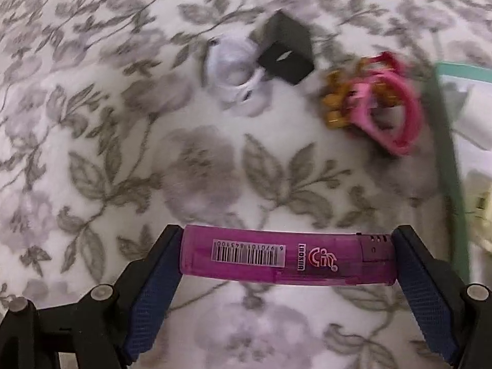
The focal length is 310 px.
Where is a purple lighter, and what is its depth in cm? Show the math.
Location: (277, 258)
Endpoints: (287, 284), (289, 232)
Size in pixels = √((289 - 287)² + (284 - 232)²) = 52 px
True size ≈ 1.8 cm
Distance = focal length × true size / size in pixels = 310 × 1.8 / 52 = 10.7 cm
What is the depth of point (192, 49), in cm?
27.3
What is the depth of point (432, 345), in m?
0.071
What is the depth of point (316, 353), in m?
0.164
